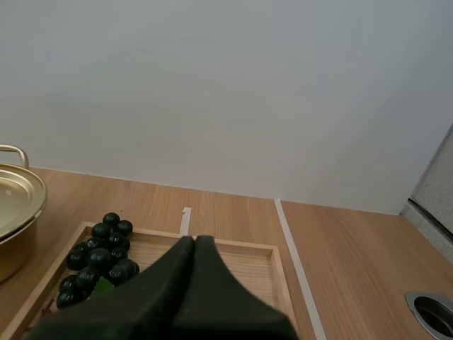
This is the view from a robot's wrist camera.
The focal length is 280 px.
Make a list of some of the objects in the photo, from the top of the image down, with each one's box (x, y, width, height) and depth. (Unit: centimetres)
- gold metal pot: [0, 144, 47, 138]; 31.3 cm
- wooden tray: [0, 222, 295, 118]; 35.8 cm

